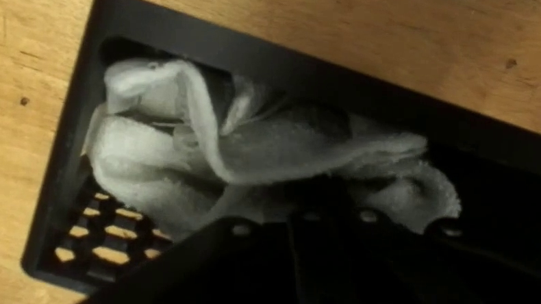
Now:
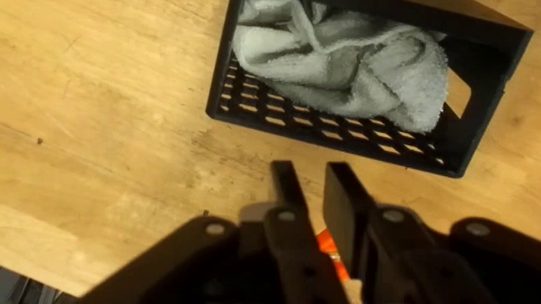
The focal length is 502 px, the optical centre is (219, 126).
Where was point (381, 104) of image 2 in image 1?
hidden
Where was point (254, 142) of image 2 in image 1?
out of view
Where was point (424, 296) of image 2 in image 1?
on the gripper
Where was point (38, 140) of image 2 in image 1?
out of view
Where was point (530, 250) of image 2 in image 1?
on the gripper
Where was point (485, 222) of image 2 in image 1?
on the gripper
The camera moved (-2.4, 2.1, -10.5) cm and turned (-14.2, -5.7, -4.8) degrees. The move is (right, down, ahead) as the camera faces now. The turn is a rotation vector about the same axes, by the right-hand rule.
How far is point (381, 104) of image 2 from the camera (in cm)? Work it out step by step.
Same point in image 1: hidden, so can't triangulate
Depth ~ 25.8 cm
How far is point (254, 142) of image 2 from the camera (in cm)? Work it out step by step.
Same point in image 1: out of view, so can't triangulate
Depth ~ 40.4 cm
